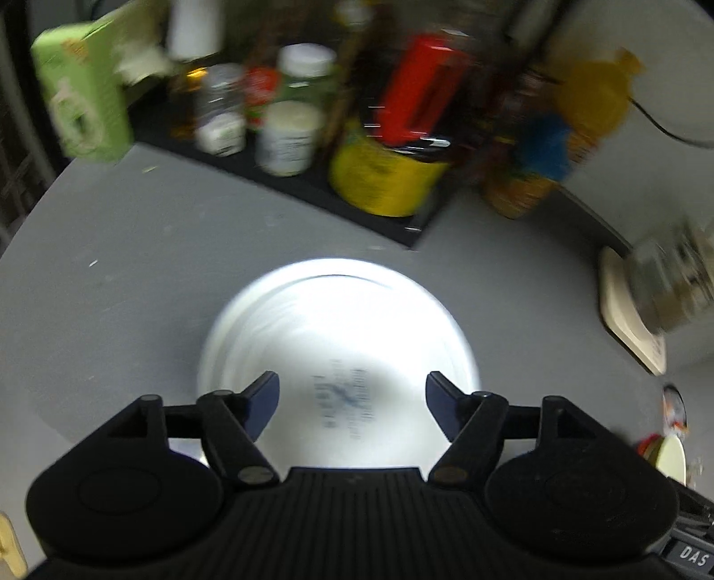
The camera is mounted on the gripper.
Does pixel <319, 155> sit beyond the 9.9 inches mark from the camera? Yes
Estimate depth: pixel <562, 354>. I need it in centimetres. 34.5
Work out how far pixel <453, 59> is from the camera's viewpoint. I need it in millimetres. 177
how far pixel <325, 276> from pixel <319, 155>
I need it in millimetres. 137
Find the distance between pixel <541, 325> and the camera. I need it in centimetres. 35.1
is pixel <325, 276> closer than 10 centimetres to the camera No
